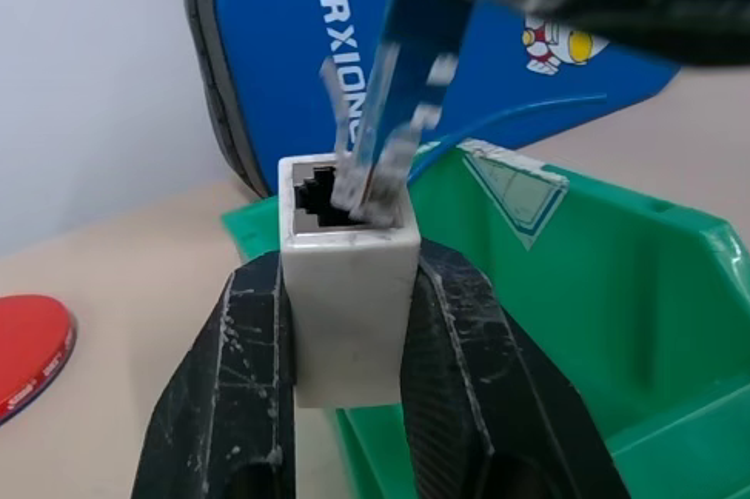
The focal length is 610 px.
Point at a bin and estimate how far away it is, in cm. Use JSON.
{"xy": [655, 319], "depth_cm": 19.1}
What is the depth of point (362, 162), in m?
0.071
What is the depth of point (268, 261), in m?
0.084
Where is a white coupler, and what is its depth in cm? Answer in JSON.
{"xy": [347, 284], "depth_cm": 7.9}
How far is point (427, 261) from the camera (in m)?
0.080
